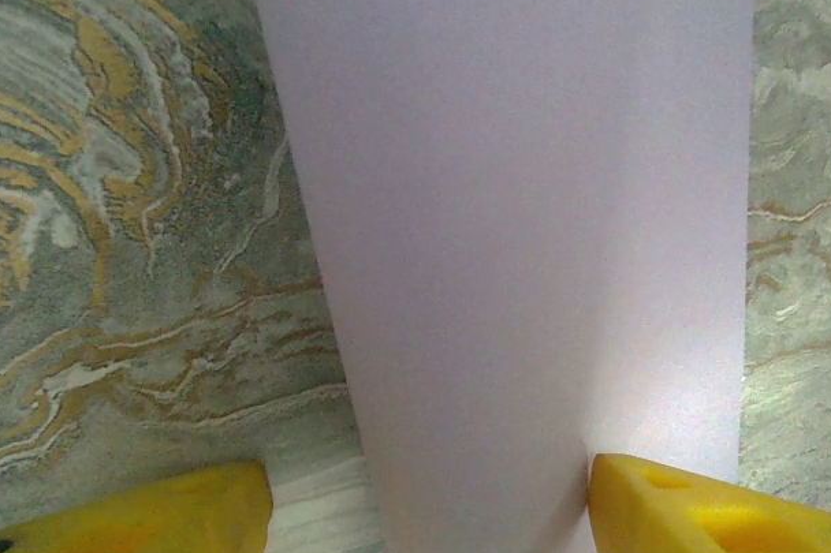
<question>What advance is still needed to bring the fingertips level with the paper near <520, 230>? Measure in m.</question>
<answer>Close to 0.007 m.</answer>
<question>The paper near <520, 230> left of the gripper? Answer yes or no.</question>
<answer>no</answer>
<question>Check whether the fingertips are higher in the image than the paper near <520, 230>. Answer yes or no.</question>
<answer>No.</answer>
